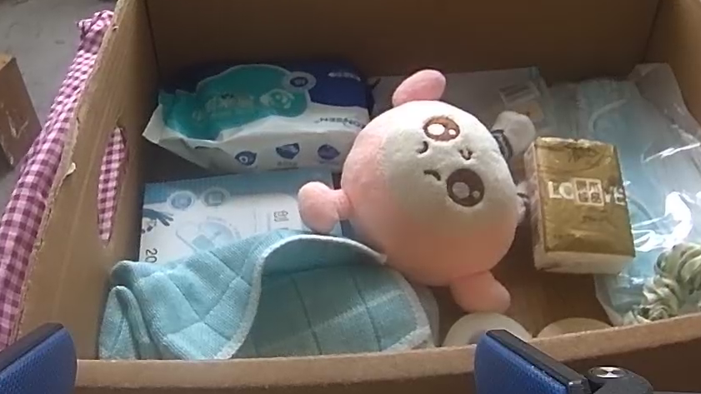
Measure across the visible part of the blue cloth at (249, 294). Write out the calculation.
Actual size ~ 13.8 cm
Edges: (107, 301), (413, 288)
Size in pixels = sqrt((413 - 107)**2 + (301 - 288)**2) = 306 px
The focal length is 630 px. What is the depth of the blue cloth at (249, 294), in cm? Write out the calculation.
Depth = focal length * actual size / size in pixels = 630 * 13.8 / 306 = 28.4 cm
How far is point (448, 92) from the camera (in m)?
0.400
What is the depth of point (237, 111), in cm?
36.0
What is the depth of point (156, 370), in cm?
17.1
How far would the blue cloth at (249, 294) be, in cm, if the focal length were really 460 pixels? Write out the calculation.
Depth = focal length * actual size / size in pixels = 460 * 13.8 / 306 = 20.7 cm
